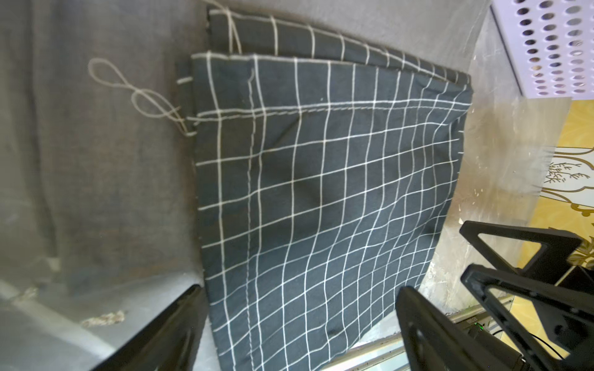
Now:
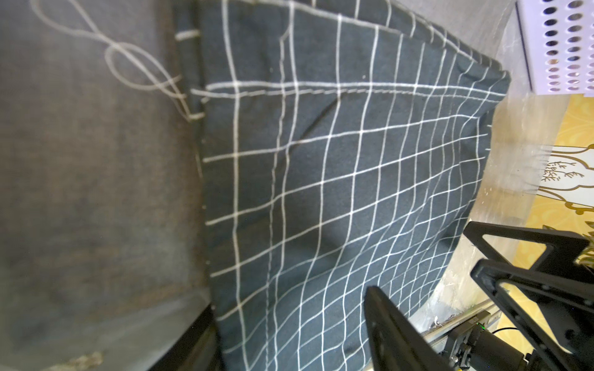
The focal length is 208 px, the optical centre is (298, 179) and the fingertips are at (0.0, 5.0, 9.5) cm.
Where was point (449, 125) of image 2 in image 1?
[418, 132]
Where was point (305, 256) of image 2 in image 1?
[282, 241]
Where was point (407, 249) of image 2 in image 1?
[384, 242]
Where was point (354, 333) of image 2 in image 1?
[336, 317]
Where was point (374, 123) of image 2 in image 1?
[336, 133]
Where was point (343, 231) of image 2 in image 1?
[314, 222]
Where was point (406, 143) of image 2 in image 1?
[371, 149]
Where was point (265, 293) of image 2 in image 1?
[246, 266]
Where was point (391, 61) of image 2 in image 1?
[346, 85]
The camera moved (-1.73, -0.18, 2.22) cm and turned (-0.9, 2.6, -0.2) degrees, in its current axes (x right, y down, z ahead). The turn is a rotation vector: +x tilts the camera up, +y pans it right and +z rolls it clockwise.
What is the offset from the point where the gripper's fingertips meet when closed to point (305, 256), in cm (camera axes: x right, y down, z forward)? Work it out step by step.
In image 1: (282, 241)
Lens distortion: small
With the camera's turn undone = (282, 241) rotated by (0.9, -2.6, 0.2) degrees = (272, 238)
Parallax in x = 272 - 305 = -33 px
Pixels from centre = 272 - 298 = -26 px
Depth = (focal length × move right - pixels from centre × move ahead) / parallax = (208 × (-1.73) - (-26) × 2.22) / (-33) = (-359.84 - (-57.72)) / (-33) = -302.12 / (-33) = 9.2 cm
Right of the camera ≈ 0.3 cm
Down from the camera ≈ 3.2 cm
From the fingertips = (right, down, depth) - fingertips = (0.3, 3.2, 9.2) - (0.0, 5.0, 9.5) = (0.3, -1.8, -0.3) cm
If I closed now, would that point be between the fingertips? no
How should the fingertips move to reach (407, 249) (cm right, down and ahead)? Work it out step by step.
In image 1: (384, 242)
Lens distortion: small
With the camera's turn undone = (384, 242) rotated by (0.9, -2.6, 0.2) degrees = (373, 238)
Parallax in x = 373 - 407 = -34 px
Pixels from centre = 373 - 298 = 75 px
Depth = (focal length × move right - pixels from centre × move ahead) / parallax = (208 × (-1.73) - 75 × 2.22) / (-34) = (-359.84 - 166.5) / (-34) = -526.34 / (-34) = 15.5 cm
Right of the camera ≈ 8.1 cm
Down from the camera ≈ 4.9 cm
From the fingertips = (right, down, depth) - fingertips = (8.1, 4.9, 15.5) - (0.0, 5.0, 9.5) = (8.1, -0.1, 6.0) cm
If I closed now, would that point be between the fingertips? no
